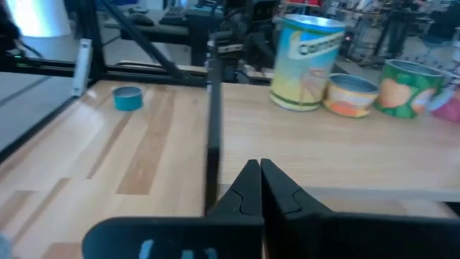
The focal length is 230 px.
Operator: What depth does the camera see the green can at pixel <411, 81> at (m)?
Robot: About 0.295 metres.
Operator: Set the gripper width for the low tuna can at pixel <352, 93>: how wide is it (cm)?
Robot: I'd say 5.9 centimetres.
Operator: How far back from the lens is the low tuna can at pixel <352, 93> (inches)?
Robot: Roughly 11.4 inches from the viewpoint.
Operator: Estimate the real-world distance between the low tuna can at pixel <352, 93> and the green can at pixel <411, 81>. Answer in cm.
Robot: Straight line: 8.2 centimetres.
